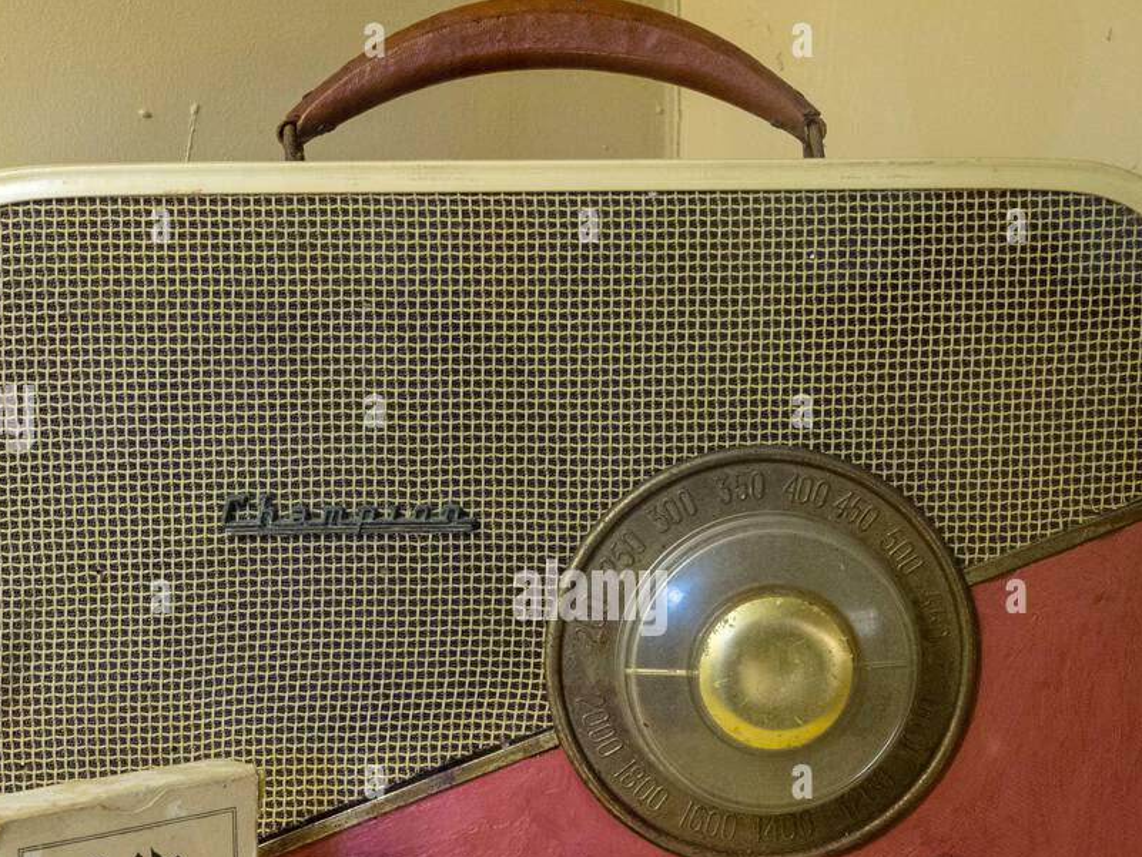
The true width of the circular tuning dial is 3.8 inches.
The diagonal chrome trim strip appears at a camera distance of 23.5 inches.
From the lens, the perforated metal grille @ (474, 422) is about 23.0 inches away.
